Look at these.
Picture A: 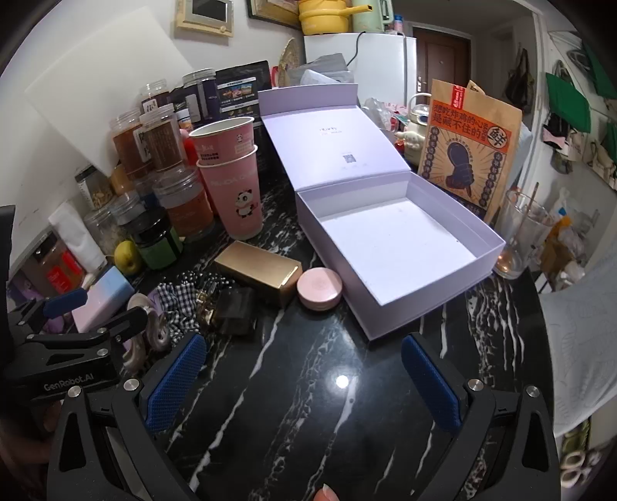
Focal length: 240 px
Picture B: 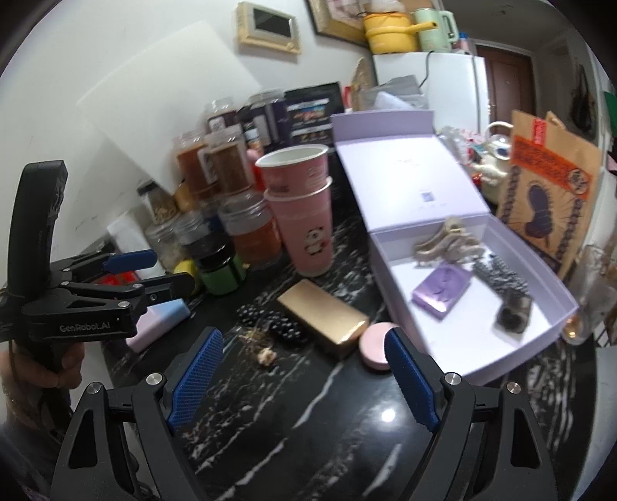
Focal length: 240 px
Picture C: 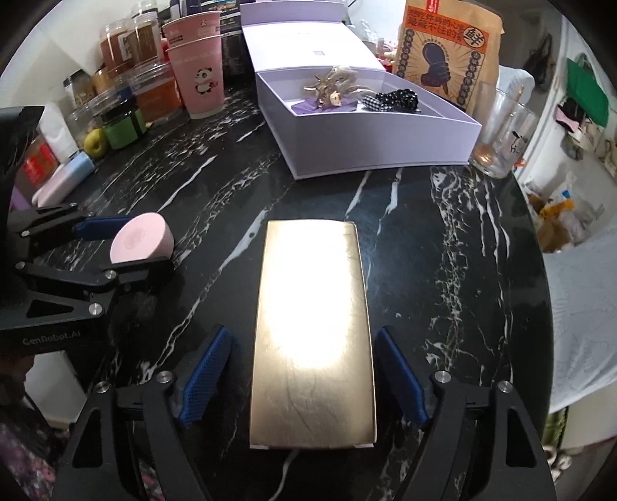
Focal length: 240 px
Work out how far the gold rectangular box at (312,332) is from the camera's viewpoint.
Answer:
Approx. 9.7 cm.
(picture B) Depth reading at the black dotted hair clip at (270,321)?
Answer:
Approx. 27.0 cm.
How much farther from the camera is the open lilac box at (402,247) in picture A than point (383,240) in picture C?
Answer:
16.0 cm.
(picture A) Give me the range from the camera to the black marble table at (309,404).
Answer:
Approx. 18.8 cm.
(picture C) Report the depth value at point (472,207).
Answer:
Approx. 18.1 cm.
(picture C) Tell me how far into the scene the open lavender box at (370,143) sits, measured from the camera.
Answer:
Approx. 18.0 cm.
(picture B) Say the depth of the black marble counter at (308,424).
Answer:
Approx. 18.9 cm.
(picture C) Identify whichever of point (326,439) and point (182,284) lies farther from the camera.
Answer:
Point (182,284).
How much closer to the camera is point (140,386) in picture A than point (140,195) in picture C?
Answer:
13.3 cm.
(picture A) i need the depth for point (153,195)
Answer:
Approx. 33.8 cm.
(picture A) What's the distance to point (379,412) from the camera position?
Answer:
Approx. 17.5 cm.
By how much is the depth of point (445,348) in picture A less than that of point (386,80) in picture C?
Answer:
9.2 cm.
